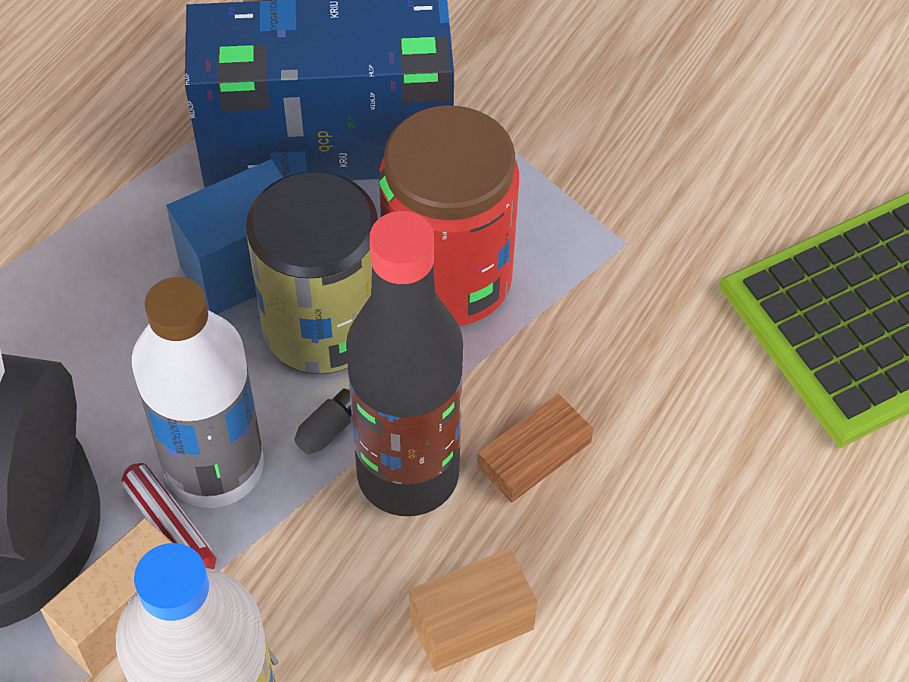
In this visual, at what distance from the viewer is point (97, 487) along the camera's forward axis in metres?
0.94

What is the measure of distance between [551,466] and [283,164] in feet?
0.88

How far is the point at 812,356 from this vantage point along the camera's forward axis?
97.9cm

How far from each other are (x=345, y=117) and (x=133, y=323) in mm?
183

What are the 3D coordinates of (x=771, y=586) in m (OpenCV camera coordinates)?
(0.178, 0.138, 0.917)

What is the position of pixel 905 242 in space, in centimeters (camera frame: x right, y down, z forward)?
(28.3, -6.2, 102.5)

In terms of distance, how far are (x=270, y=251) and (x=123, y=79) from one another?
0.28 meters

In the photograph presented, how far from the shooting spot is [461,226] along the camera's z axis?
91.7cm

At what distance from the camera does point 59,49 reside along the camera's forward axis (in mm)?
1126

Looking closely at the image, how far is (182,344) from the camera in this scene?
820 mm

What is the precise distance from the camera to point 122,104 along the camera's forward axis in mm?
1100

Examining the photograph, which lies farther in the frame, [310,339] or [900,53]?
[900,53]

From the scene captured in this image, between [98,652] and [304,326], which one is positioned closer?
[98,652]

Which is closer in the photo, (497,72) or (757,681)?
(757,681)

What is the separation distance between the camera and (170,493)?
3.062ft

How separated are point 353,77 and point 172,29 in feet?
0.70

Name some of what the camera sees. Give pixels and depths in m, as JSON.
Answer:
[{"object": "block", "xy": [472, 609], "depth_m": 0.866}, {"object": "bottle", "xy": [190, 624], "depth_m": 0.702}]

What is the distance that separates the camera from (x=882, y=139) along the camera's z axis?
1.09 meters
